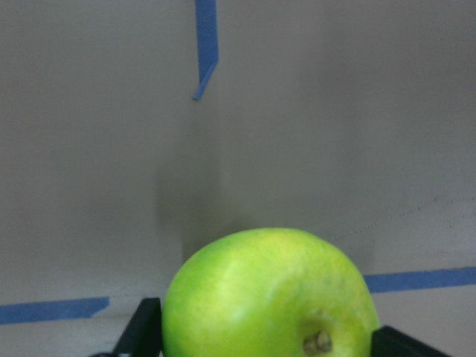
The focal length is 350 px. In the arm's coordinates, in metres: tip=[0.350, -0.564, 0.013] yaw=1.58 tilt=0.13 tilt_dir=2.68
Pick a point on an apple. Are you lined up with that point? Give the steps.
Apple: at (268, 297)
Going straight down, the gripper lands at: (264, 303)
Offset right in the picture ~ -0.004 m
Offset up in the picture ~ 0.015 m
Picture right, in the arm's axes = (cos(yaw), sin(yaw)) = (cos(1.58), sin(1.58)) = (-0.009, 1.000)
Picture up, in the arm's axes = (-sin(yaw), cos(yaw)) = (-1.000, -0.009)
Move = offset right * picture right + offset up * picture up = -0.004 * (-0.009, 1.000) + 0.015 * (-1.000, -0.009) = (-0.015, -0.004) m
Target = tip + move = (0.350, -0.564) + (-0.015, -0.004) = (0.335, -0.568) m
Length of the move = sqrt((-0.015)**2 + (-0.004)**2) = 0.016 m
Lined up (within 0.02 m)? 0.016 < 0.02, so yes
